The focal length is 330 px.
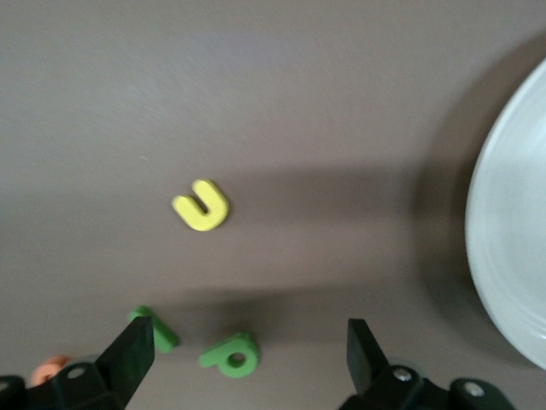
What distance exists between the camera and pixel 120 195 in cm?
18.4

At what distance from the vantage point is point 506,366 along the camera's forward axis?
0.654 feet

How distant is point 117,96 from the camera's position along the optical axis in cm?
17.4

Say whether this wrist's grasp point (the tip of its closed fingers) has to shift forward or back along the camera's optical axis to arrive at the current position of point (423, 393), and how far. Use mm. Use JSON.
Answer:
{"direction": "back", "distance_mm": 65}

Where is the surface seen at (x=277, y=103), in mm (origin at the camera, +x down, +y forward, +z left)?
(-54, 173, -1)

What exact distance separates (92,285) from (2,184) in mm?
76

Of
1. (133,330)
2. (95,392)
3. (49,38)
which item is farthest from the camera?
(49,38)

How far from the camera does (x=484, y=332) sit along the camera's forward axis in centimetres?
19.5

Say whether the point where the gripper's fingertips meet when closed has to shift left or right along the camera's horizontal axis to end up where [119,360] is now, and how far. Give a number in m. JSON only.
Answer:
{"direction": "left", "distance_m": 0.045}

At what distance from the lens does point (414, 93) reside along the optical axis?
0.171 m

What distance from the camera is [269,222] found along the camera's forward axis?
186 millimetres

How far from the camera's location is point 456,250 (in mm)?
186

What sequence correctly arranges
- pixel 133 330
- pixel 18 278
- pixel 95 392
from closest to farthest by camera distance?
pixel 95 392
pixel 133 330
pixel 18 278

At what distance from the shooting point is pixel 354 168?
0.587 ft

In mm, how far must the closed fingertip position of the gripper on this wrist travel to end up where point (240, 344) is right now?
38

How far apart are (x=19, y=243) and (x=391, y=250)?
8.48 inches

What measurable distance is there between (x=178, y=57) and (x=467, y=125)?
15.5cm

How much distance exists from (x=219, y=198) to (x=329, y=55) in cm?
9.3

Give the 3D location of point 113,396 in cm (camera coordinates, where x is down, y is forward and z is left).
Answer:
(5.2, 9.0, 4.4)

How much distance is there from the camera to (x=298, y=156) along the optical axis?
17.9cm

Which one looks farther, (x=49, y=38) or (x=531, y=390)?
(x=531, y=390)

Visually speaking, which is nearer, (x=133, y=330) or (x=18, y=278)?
(x=133, y=330)

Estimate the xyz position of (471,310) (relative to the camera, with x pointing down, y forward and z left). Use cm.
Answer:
(6.1, 19.3, -11.5)

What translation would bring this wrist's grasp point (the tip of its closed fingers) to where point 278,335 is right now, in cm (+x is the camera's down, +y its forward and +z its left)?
(1.8, 3.5, -1.3)

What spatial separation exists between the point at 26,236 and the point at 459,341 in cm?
26.4

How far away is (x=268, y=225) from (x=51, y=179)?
12.4cm

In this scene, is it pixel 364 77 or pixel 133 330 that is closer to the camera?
pixel 133 330
